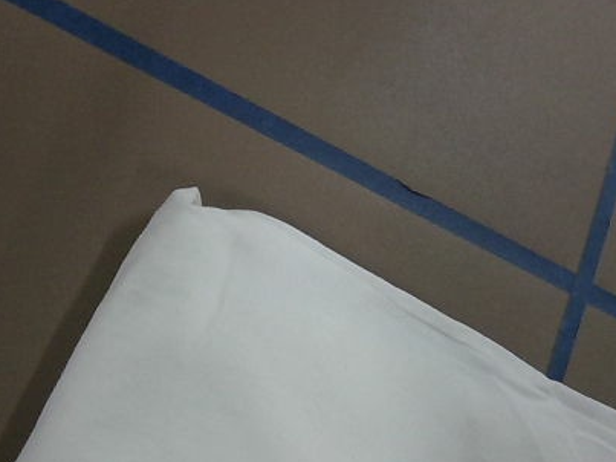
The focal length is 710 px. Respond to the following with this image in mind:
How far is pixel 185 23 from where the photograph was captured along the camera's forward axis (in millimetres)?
287

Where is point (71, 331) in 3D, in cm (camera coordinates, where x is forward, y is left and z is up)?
(25.4, 8.7, -3.7)

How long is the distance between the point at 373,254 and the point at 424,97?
0.247ft

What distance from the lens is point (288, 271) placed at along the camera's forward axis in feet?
0.910

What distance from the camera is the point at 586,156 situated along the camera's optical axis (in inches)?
13.75

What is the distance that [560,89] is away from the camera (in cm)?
34.9

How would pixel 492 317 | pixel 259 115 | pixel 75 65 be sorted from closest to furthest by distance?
pixel 75 65
pixel 259 115
pixel 492 317

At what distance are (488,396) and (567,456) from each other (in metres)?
0.047

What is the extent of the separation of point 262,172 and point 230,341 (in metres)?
0.071

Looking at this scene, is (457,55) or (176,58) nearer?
(176,58)

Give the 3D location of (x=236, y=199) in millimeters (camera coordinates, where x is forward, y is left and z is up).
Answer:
(284, 29, 13)

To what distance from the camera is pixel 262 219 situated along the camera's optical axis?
0.276 m

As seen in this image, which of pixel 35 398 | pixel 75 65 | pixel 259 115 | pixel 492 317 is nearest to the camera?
pixel 35 398

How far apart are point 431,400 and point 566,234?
0.107m

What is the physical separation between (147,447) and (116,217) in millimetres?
86

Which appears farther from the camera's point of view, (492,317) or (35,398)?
(492,317)

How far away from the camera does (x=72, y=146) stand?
10.42 inches

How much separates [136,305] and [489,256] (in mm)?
160

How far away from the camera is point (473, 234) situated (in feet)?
1.059

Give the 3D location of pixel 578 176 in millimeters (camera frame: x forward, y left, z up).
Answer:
(347, -127, 25)

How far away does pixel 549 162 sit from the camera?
13.45 inches

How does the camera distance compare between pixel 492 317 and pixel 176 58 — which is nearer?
pixel 176 58

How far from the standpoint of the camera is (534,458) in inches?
12.11
